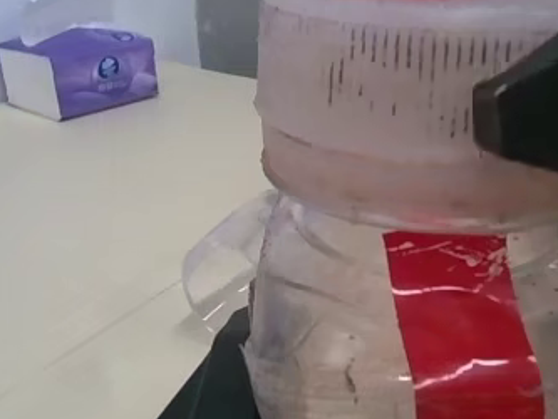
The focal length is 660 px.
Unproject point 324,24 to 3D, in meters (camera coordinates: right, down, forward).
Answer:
(0.004, -0.016, 0.059)

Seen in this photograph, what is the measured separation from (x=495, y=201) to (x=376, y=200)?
11 mm

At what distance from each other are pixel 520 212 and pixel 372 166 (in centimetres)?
1.4

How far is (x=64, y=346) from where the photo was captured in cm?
33.2

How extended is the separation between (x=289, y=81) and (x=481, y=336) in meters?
0.029

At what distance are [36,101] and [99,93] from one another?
0.190 feet

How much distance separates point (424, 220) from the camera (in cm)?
6.0

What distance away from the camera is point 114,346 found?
331 mm

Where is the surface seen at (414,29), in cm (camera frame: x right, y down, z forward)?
(1.2, -1.5, 5.6)

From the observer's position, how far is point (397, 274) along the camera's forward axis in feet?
0.200

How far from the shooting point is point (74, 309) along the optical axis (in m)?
0.361

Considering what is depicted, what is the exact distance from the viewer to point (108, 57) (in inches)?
26.39

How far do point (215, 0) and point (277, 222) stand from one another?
2.803 ft

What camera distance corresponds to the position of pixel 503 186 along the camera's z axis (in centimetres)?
5.8

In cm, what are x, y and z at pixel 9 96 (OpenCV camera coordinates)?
(-26.1, -11.0, 69.4)

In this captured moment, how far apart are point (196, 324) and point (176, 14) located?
0.609 metres

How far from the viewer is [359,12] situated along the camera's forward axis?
58mm

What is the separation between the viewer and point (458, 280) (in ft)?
0.195
